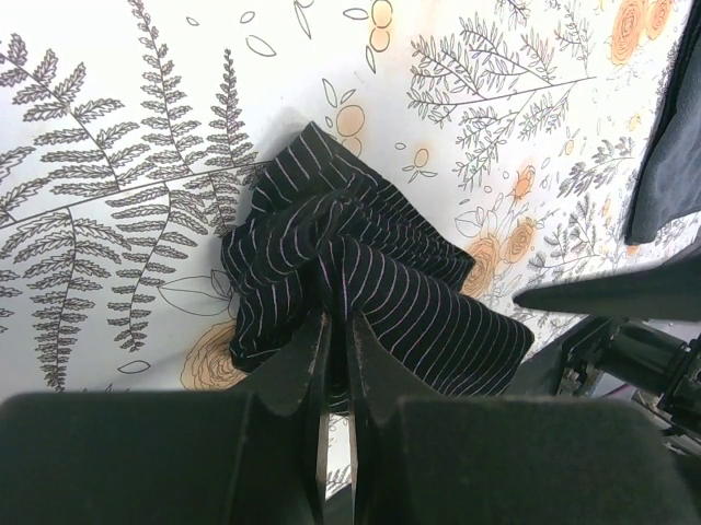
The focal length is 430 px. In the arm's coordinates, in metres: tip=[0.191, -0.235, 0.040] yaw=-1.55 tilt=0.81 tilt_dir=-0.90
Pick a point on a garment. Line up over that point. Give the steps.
Garment: pixel (332, 235)
Spot straight below the gripper: (297, 292)
Error right in the picture: about -0.001 m
Error up in the picture: about 0.030 m
Picture right, in the arm's axes = (cos(yaw), sin(yaw)) = (cos(-1.55), sin(-1.55)) = (0.021, -1.000)
Picture up, in the arm's axes = (-sin(yaw), cos(yaw)) = (1.000, 0.021)
Move = error right * picture right + error up * picture up = -0.001 * (0.021, -1.000) + 0.030 * (1.000, 0.021) = (0.030, 0.002) m
New position = tip + move = (0.191, -0.235) + (0.030, 0.002) = (0.221, -0.233) m
Distance to move = sqrt(0.030^2 + 0.002^2) = 0.030 m
Lined up to begin with (within 0.02 m)? 0.030 >= 0.02, so no
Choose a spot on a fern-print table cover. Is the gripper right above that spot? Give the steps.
Fern-print table cover: pixel (505, 112)
Spot straight below the gripper: (297, 292)
Error right in the picture: about 0.120 m
Error up in the picture: about 0.061 m
Picture right, in the arm's axes = (cos(yaw), sin(yaw)) = (cos(-1.55), sin(-1.55)) = (0.021, -1.000)
Picture up, in the arm's axes = (-sin(yaw), cos(yaw)) = (1.000, 0.021)
Move = error right * picture right + error up * picture up = 0.120 * (0.021, -1.000) + 0.061 * (1.000, 0.021) = (0.064, -0.119) m
New position = tip + move = (0.191, -0.235) + (0.064, -0.119) = (0.255, -0.354) m
Distance to move = sqrt(0.064^2 + (-0.119)^2) = 0.135 m
Lined up (within 0.02 m)? 0.135 >= 0.02, so no
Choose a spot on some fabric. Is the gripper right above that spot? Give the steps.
Fabric: pixel (670, 177)
Spot straight below the gripper: (297, 292)
Error right in the picture: about 0.361 m
Error up in the picture: about -0.002 m
Picture right, in the arm's axes = (cos(yaw), sin(yaw)) = (cos(-1.55), sin(-1.55)) = (0.021, -1.000)
Picture up, in the arm's axes = (-sin(yaw), cos(yaw)) = (1.000, 0.021)
Move = error right * picture right + error up * picture up = 0.361 * (0.021, -1.000) + (-0.002) * (1.000, 0.021) = (0.006, -0.361) m
New position = tip + move = (0.191, -0.235) + (0.006, -0.361) = (0.197, -0.596) m
Distance to move = sqrt(0.006^2 + (-0.361)^2) = 0.361 m
Lined up (within 0.02 m)? 0.361 >= 0.02, so no
